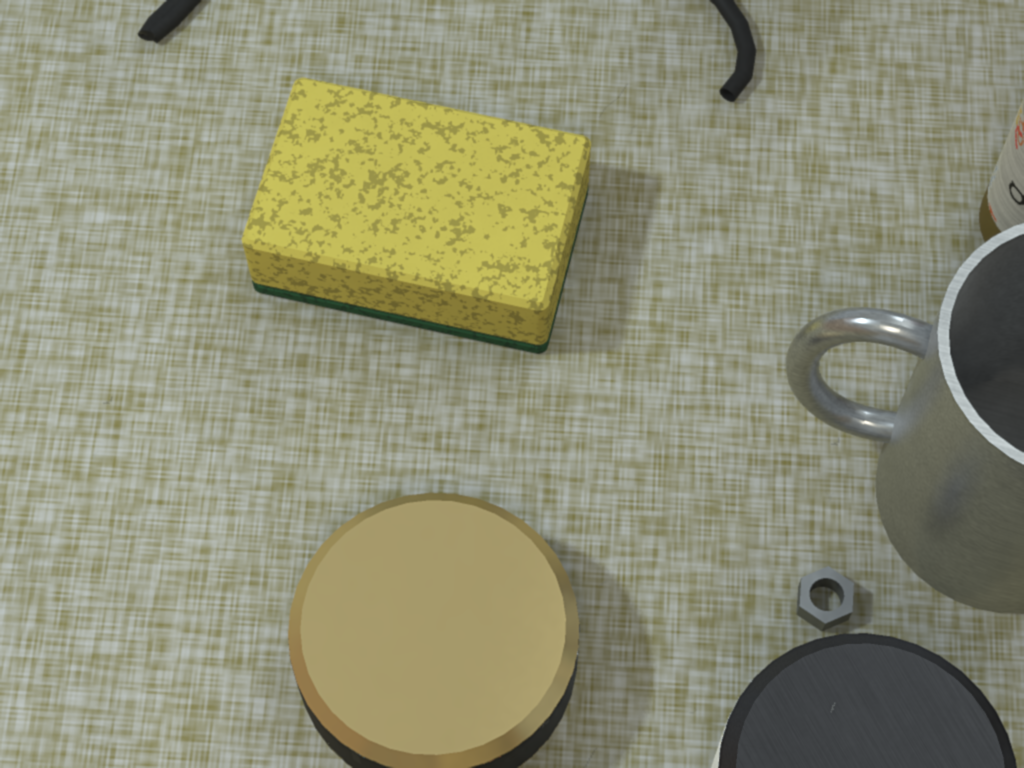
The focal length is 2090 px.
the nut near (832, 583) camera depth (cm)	64.2
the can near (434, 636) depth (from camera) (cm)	60.5
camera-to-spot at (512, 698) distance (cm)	59.7
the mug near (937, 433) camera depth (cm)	57.7
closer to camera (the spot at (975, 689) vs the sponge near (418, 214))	spot at (975, 689)
